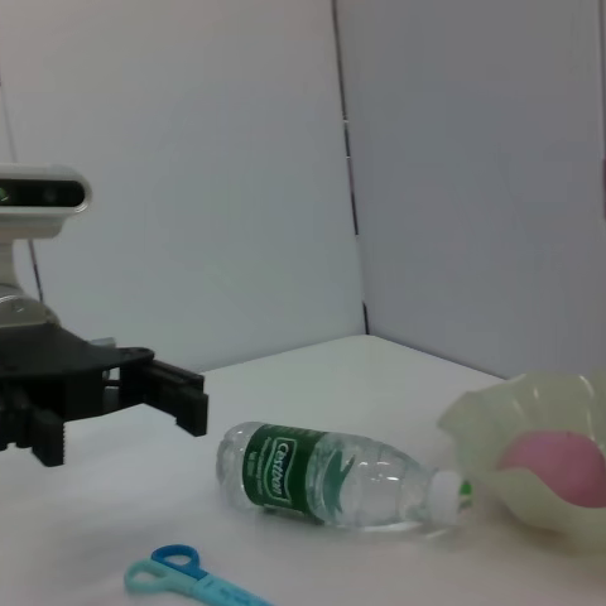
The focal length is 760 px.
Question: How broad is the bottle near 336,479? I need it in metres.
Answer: 0.059 metres

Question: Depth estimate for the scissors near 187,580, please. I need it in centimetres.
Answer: The scissors near 187,580 sits about 47.8 centimetres away.

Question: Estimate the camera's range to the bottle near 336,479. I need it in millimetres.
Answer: About 509 millimetres from the camera.

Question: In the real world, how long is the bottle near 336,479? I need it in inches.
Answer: Somewhere around 7.2 inches.

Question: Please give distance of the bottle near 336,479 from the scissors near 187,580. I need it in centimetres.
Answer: About 11.7 centimetres.

